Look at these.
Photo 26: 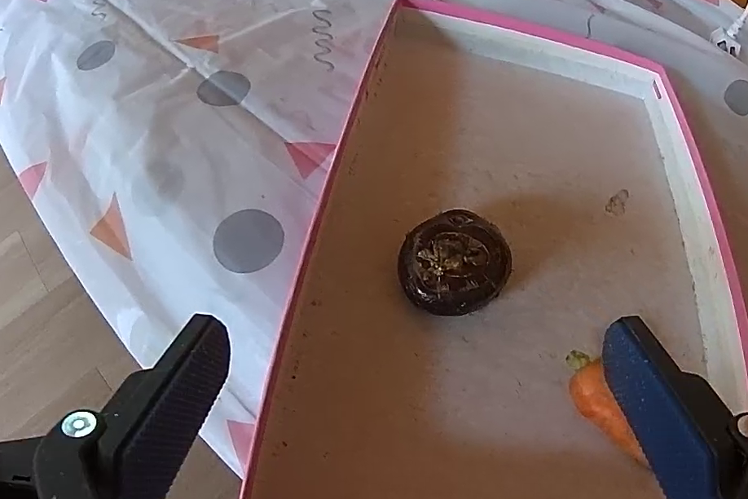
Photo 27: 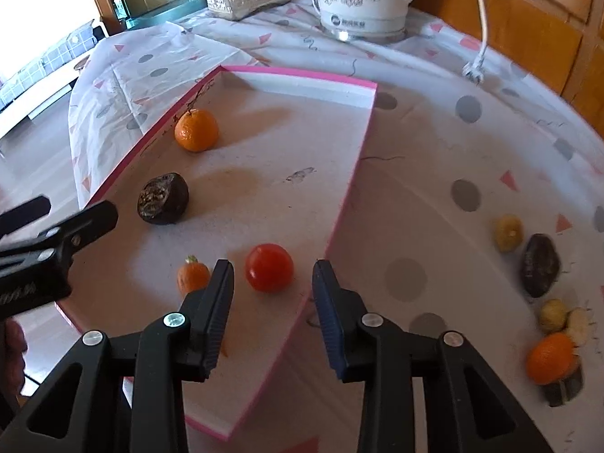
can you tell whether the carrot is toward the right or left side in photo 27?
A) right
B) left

B) left

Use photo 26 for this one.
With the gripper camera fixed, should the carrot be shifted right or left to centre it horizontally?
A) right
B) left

B) left

